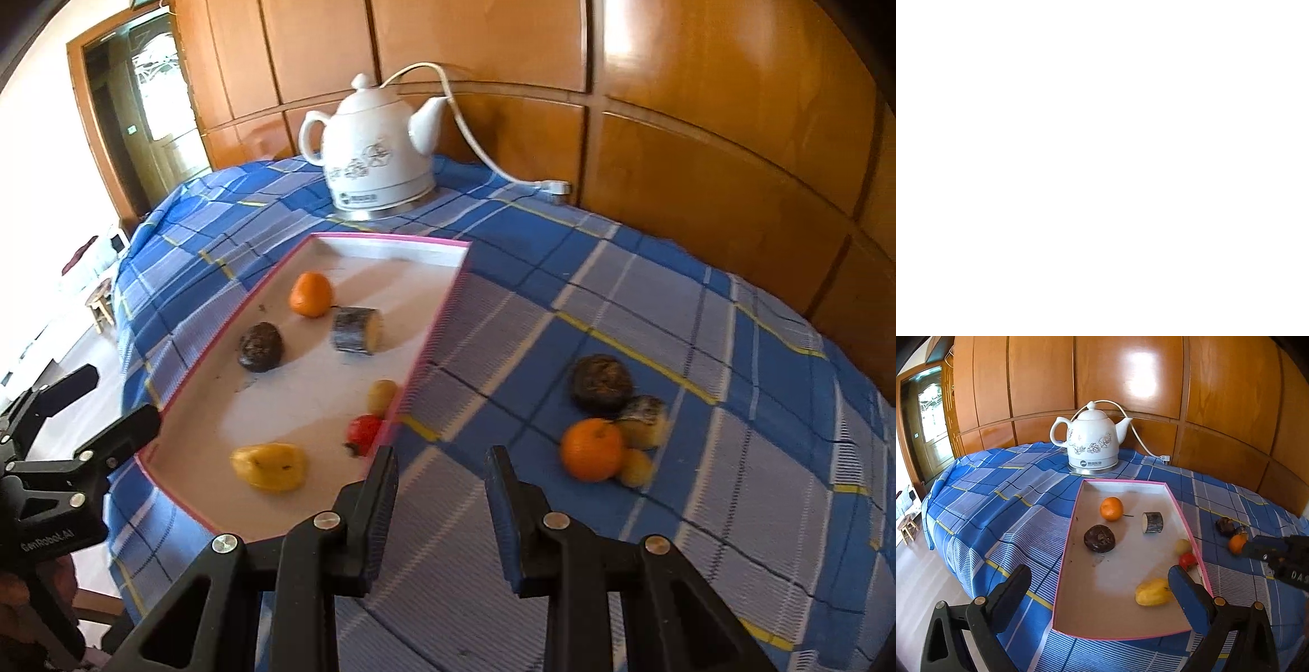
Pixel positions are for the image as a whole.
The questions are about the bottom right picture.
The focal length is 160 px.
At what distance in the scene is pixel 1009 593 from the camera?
68 mm

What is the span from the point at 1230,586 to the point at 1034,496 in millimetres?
434

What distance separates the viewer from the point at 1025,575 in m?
0.09

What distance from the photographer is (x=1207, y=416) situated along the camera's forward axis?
1.302ft

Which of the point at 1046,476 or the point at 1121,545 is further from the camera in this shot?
the point at 1046,476

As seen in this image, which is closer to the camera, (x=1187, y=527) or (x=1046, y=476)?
(x=1187, y=527)

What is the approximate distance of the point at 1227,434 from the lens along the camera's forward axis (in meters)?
0.39

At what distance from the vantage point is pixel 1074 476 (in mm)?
437

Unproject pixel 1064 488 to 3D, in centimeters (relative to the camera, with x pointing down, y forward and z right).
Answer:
(-3.6, 38.2, -9.0)

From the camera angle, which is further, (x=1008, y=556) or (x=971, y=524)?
(x=971, y=524)

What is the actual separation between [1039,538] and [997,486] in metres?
0.28

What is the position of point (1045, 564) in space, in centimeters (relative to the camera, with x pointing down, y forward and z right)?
(8.7, 21.7, -8.4)

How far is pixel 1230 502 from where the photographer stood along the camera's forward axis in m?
0.37

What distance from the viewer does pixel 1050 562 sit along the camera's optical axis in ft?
0.72

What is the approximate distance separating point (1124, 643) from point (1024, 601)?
0.453ft

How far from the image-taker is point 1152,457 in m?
0.56

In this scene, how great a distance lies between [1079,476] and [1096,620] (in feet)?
1.17
